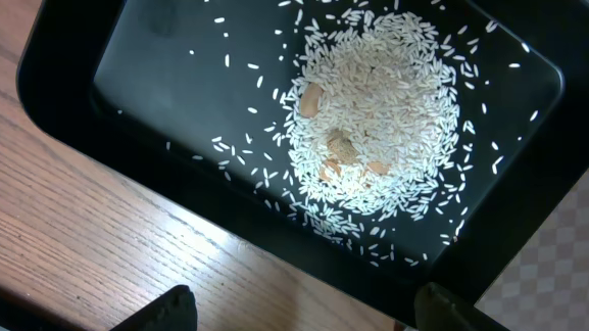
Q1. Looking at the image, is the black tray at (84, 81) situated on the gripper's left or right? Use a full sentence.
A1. For alignment with the black tray at (84, 81), the direction of travel is left.

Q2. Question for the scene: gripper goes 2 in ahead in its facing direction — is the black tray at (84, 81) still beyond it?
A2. yes

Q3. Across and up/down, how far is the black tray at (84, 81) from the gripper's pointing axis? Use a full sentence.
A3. It's 4.9 in to the left and 1.7 in up in the gripper's frame.

